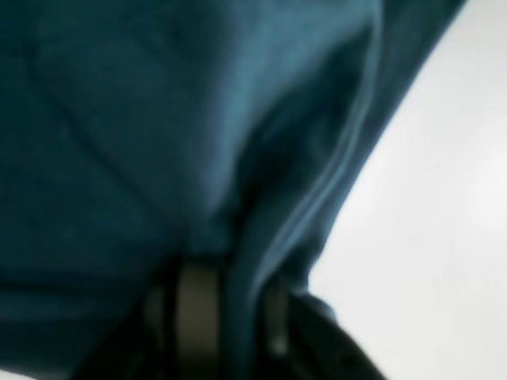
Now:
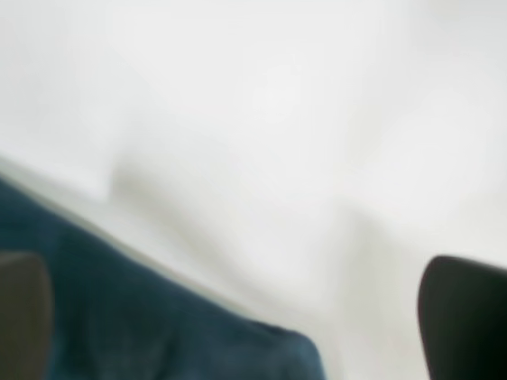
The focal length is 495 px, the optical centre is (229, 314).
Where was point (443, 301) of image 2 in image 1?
on the gripper
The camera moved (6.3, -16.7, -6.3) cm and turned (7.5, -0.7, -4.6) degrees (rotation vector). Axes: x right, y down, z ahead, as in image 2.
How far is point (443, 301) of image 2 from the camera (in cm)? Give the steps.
In image 1: it moves with the camera, so can't triangulate
Estimated depth ≈ 8.7 cm
